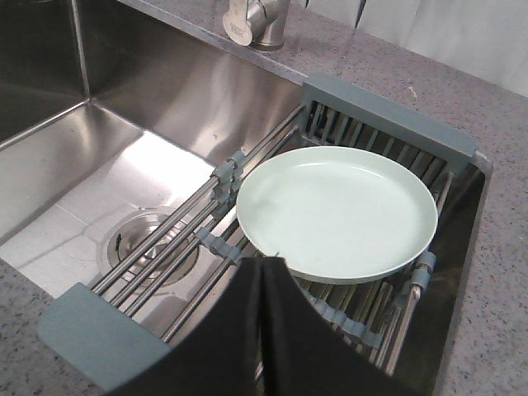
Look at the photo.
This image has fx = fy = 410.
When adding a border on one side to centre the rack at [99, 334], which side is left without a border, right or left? Right
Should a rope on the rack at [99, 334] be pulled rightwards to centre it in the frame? Yes
